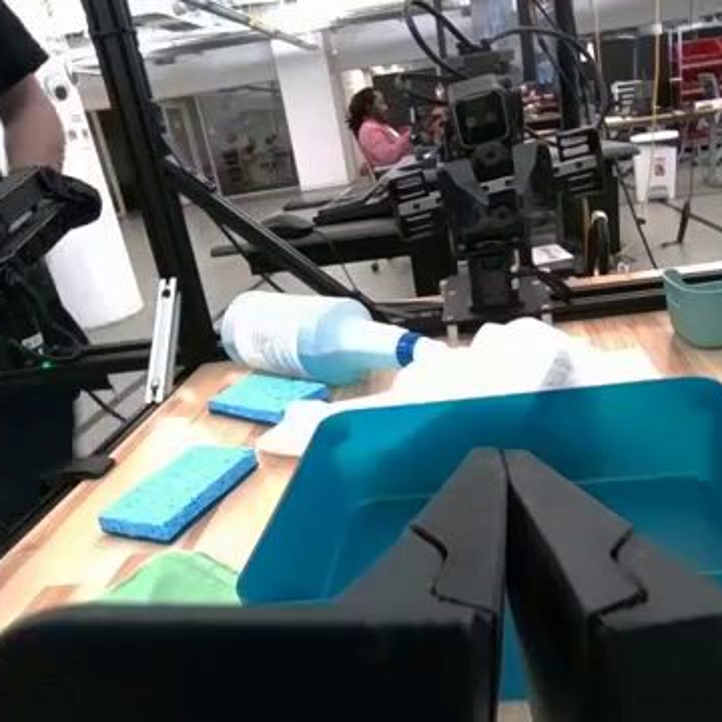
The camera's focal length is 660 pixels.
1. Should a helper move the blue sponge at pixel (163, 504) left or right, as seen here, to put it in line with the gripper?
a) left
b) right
b)
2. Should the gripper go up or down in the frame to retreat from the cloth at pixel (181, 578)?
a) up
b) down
a)
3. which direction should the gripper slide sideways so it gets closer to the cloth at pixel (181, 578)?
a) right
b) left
b)
